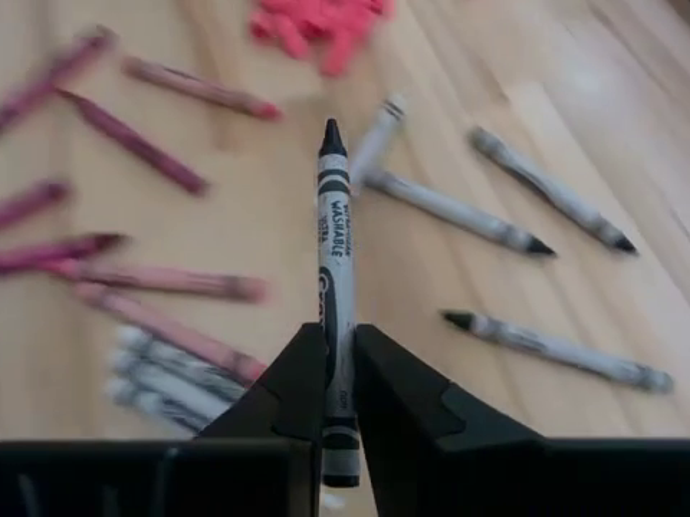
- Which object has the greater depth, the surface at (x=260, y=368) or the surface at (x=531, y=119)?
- The surface at (x=531, y=119).
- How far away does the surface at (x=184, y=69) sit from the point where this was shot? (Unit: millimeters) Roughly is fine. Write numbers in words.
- Two hundred forty-three millimetres.
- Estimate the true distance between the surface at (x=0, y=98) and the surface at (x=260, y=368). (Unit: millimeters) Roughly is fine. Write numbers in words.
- One hundred ninety-four millimetres.
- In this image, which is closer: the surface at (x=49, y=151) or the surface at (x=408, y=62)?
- The surface at (x=49, y=151).
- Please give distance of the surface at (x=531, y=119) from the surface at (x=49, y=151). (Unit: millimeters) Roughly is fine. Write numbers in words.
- Two hundred forty-six millimetres.
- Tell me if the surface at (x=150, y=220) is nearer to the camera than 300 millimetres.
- Yes.
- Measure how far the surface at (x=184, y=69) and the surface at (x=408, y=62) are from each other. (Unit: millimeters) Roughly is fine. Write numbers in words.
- One hundred twenty-four millimetres.
